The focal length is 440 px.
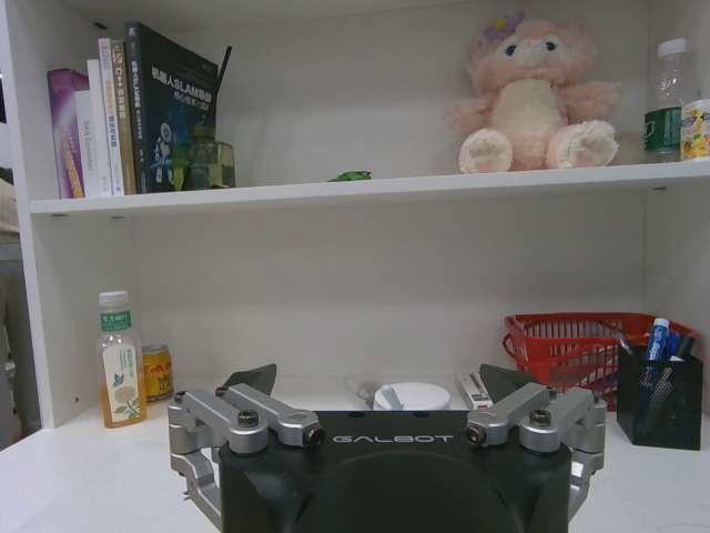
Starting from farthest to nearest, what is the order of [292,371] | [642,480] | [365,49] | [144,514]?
1. [292,371]
2. [365,49]
3. [642,480]
4. [144,514]

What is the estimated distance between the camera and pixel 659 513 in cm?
41.6

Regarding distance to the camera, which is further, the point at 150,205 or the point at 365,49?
the point at 365,49

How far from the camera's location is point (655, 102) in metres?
0.621

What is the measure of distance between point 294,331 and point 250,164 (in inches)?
13.06

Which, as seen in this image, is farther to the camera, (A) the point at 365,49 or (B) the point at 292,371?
(B) the point at 292,371

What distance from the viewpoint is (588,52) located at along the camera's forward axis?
67.1cm

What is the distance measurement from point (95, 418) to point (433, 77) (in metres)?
0.810

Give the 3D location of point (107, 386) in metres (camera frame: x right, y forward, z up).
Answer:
(-0.374, 0.649, -0.170)

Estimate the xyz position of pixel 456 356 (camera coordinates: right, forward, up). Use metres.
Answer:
(0.187, 0.822, -0.158)

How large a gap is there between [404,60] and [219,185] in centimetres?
39.7

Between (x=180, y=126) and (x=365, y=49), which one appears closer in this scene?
(x=180, y=126)

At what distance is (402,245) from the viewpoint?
813 mm

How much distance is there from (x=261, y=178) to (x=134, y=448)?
1.636ft

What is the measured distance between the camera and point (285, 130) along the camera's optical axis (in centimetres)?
81.8

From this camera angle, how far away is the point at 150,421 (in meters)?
0.678

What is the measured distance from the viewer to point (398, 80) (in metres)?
0.784

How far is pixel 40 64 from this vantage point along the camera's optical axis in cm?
66.3

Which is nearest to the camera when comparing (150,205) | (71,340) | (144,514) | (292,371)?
(144,514)

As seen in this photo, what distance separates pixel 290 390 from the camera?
792 mm

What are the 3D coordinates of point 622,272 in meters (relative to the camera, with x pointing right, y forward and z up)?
(0.473, 0.773, 0.001)

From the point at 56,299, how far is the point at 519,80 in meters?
0.791

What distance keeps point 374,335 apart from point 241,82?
1.775ft
